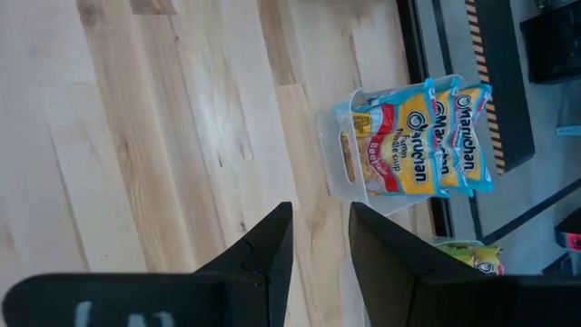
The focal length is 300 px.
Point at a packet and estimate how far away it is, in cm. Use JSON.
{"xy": [473, 96], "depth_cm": 36.9}
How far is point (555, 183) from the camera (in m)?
2.370
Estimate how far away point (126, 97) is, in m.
0.278
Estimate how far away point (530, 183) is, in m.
2.204
